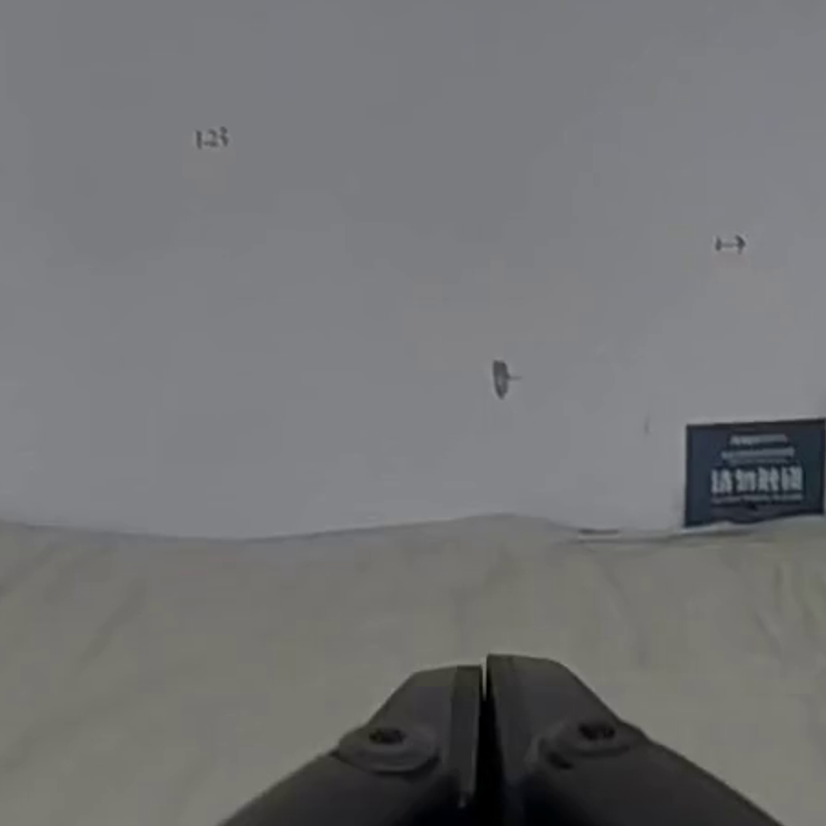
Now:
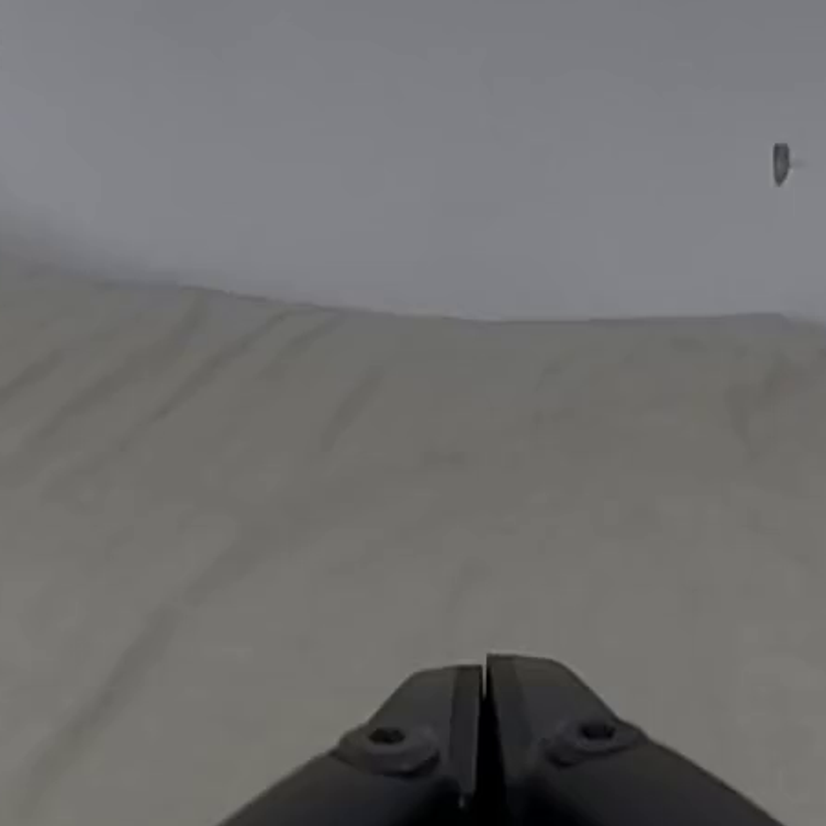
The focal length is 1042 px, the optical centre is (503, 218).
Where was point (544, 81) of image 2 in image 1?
[281, 318]
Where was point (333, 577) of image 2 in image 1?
[89, 773]
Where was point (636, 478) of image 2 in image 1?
[357, 675]
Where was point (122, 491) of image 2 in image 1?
out of view
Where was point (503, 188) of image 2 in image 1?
[253, 416]
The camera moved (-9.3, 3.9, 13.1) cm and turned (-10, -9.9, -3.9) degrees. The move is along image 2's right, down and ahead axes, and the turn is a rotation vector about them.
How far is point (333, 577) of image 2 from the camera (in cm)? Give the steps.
In image 1: (89, 773)
Lens distortion: too large to triangulate
Estimated depth: about 60.3 cm
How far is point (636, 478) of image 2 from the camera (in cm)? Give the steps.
In image 1: (357, 675)
Lens distortion: too large to triangulate
Estimated depth: about 74.5 cm
